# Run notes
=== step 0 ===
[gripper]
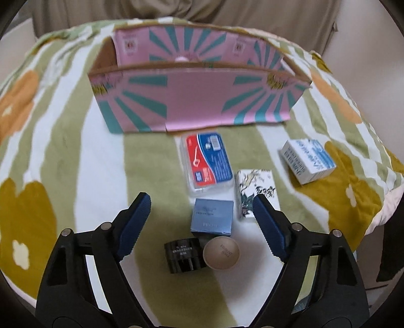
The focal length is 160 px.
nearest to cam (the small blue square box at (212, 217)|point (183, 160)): the small blue square box at (212, 217)
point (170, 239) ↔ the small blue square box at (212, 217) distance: 2.1 inches
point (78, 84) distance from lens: 9.3 inches
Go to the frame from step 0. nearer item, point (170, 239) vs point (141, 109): point (170, 239)
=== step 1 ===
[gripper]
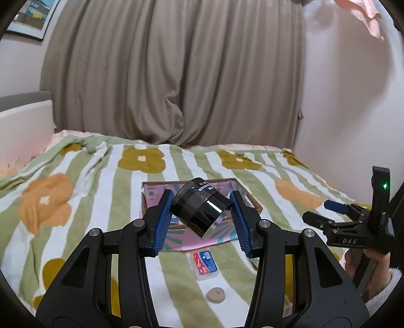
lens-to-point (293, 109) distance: 48.9 inches
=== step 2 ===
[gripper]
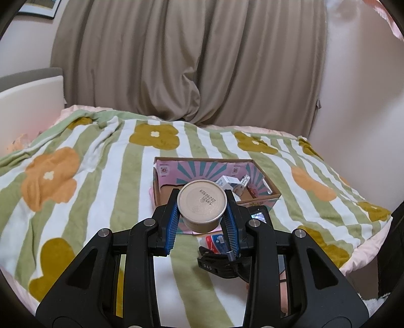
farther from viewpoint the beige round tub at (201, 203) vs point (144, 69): point (144, 69)
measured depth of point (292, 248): 2.3 inches
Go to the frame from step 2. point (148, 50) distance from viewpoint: 29.9 inches
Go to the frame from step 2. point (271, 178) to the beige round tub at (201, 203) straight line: 22.3 inches
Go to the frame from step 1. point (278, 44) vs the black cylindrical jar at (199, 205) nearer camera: the black cylindrical jar at (199, 205)
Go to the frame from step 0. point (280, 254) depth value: 2.5 inches
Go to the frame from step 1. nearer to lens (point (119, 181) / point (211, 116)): point (119, 181)
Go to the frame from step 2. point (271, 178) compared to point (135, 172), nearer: point (135, 172)
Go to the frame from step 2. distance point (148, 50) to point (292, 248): 41.0 inches
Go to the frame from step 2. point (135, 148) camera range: 22.7 inches
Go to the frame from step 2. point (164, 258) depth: 10.6 inches
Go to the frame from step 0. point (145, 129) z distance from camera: 8.0 inches
